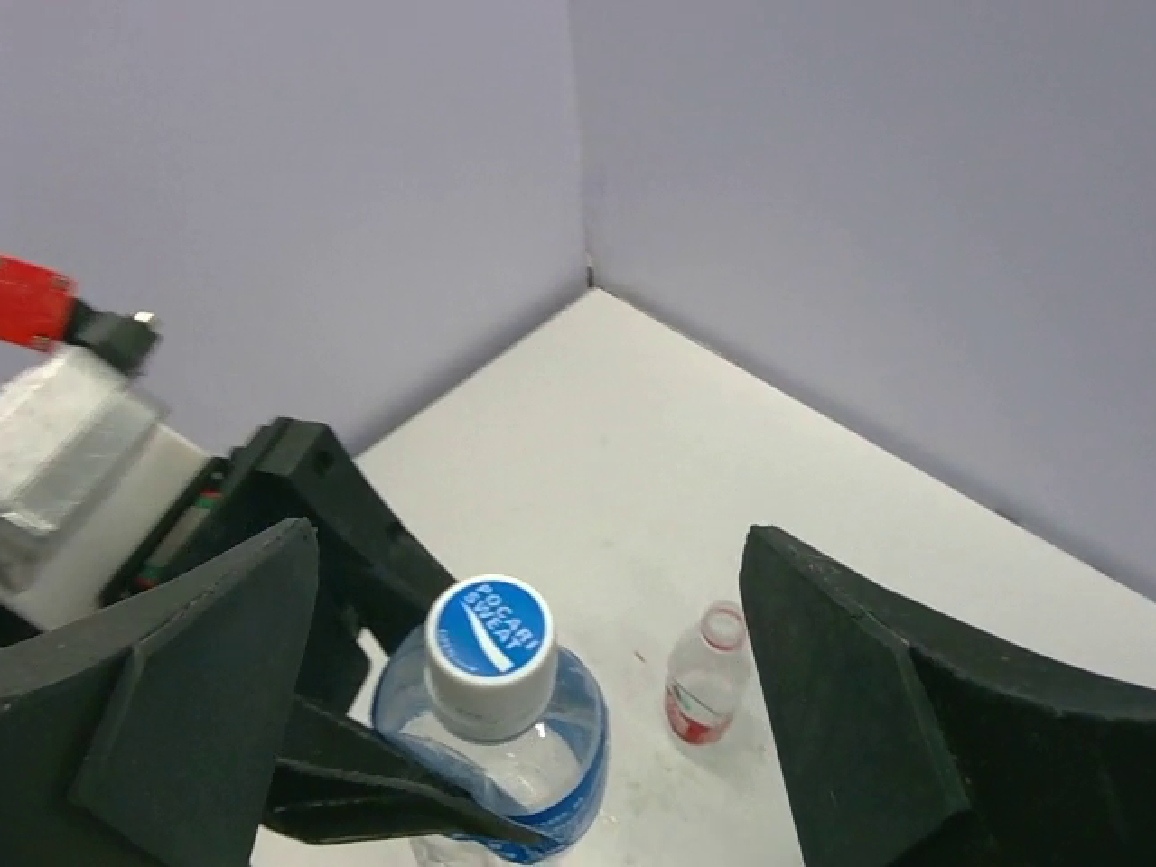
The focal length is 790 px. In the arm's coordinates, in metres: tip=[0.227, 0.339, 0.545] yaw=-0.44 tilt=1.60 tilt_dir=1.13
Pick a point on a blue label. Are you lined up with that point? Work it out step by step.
Blue label: pixel (492, 624)
Going straight down, the gripper lands at: (546, 637)
Error right in the image ≈ -0.013 m
Error up in the image ≈ 0.004 m
Image right, in the arm's axes = (cos(yaw), sin(yaw)) = (cos(-0.44), sin(-0.44)) = (0.905, -0.426)
Image up, in the arm's axes = (-sin(yaw), cos(yaw)) = (0.426, 0.905)
Move = error right × image right + error up × image up = -0.013 × (0.905, -0.426) + 0.004 × (0.426, 0.905) = (-0.010, 0.009) m
Target = tip + move = (0.227, 0.339) + (-0.010, 0.009) = (0.217, 0.348) m
Length of the move = √((-0.010)² + 0.009²) = 0.013 m
Lined up (within 0.02 m)? 0.013 < 0.02, so yes
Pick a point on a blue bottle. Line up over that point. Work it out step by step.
Blue bottle: pixel (486, 703)
Going straight down, the gripper lands at: (546, 637)
Error right in the image ≈ -0.015 m
Error up in the image ≈ -0.012 m
Image right, in the arm's axes = (cos(yaw), sin(yaw)) = (cos(-0.44), sin(-0.44)) = (0.905, -0.426)
Image up, in the arm's axes = (-sin(yaw), cos(yaw)) = (0.426, 0.905)
Move = error right × image right + error up × image up = -0.015 × (0.905, -0.426) + (-0.012) × (0.426, 0.905) = (-0.019, -0.004) m
Target = tip + move = (0.227, 0.339) + (-0.019, -0.004) = (0.208, 0.335) m
Length of the move = √((-0.019)² + (-0.004)²) = 0.019 m
Already lined up (within 0.02 m)? 0.019 < 0.02, so yes
